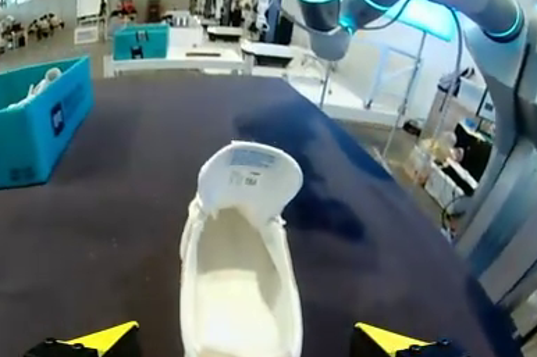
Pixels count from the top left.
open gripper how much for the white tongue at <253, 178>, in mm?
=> Something like 71 mm.
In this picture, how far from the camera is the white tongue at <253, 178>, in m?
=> I'd estimate 0.21 m.
